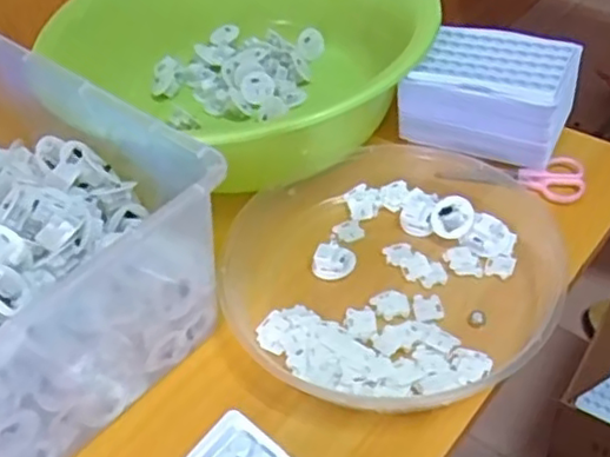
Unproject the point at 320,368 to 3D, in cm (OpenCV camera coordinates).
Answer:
(1.0, 9.0, 46.7)

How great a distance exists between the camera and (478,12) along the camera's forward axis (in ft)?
5.271

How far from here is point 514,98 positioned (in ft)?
1.802

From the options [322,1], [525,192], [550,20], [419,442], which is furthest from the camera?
[550,20]

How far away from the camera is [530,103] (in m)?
0.545

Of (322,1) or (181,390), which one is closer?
(181,390)

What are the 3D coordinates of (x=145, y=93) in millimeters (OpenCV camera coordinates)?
(-160, -135, 719)

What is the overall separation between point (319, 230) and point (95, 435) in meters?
0.223

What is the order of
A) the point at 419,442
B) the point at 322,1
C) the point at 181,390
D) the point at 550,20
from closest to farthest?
the point at 419,442 → the point at 181,390 → the point at 322,1 → the point at 550,20

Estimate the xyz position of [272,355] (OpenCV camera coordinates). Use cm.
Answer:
(-2.2, 8.5, 48.3)

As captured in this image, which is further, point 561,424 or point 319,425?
point 561,424

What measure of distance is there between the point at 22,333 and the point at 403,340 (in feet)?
0.777

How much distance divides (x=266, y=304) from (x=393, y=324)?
92 millimetres

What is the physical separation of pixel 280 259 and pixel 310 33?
0.282 m

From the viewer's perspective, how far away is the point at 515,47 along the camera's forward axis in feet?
1.951

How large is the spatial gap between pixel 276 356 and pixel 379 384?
0.073 m

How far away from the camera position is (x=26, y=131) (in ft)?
1.959

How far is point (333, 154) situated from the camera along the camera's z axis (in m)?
0.592

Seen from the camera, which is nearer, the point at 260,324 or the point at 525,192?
the point at 260,324

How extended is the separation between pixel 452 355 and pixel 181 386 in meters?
0.182

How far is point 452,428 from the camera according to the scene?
41.8 centimetres

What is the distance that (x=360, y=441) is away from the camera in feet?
1.448

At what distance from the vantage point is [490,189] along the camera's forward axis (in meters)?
0.572
